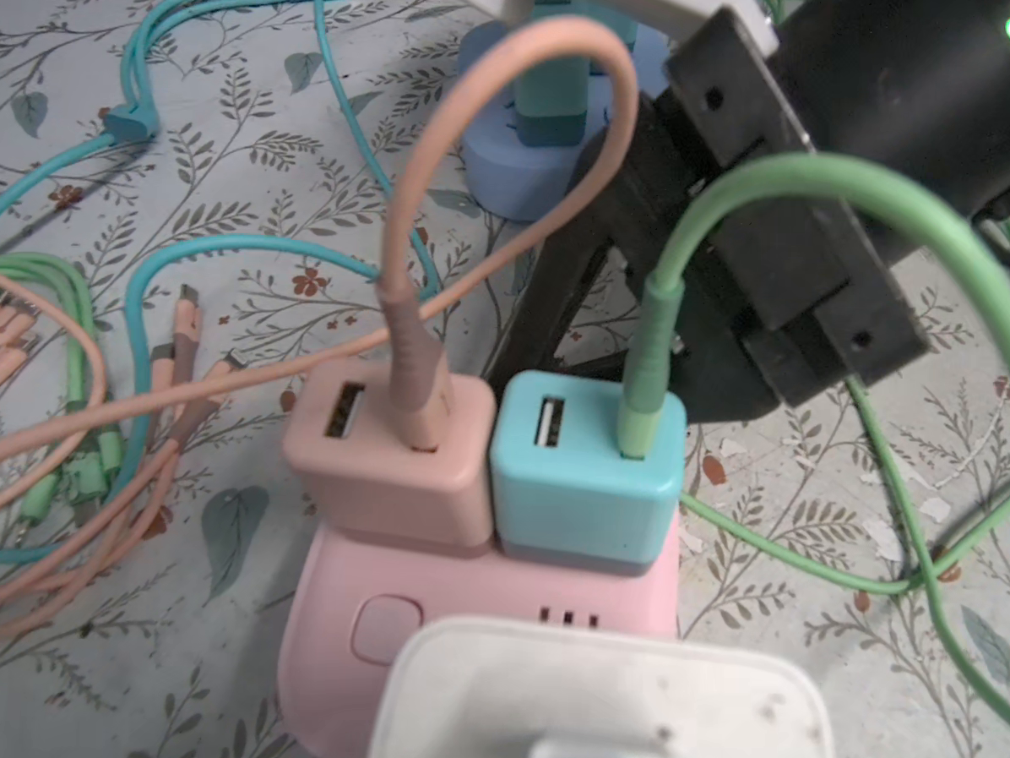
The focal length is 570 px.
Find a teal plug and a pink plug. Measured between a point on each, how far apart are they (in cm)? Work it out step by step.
Teal plug: pixel (585, 471), depth ~ 11.4 cm
Pink plug: pixel (393, 452), depth ~ 11.3 cm
Gap across the image ~ 3.8 cm
Depth gap = 11.4 - 11.3 = 0.1 cm
Straight-line distance = sqrt(gap across the image**2 + depth gap**2) = sqrt(3.8**2 + 0.1**2) = 3.8 cm
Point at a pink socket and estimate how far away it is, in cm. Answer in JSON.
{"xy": [321, 655], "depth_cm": 13.9}
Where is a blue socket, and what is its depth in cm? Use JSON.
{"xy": [507, 182], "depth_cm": 22.9}
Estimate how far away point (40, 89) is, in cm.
26.7
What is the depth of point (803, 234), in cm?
9.6
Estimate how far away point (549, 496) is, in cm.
11.8
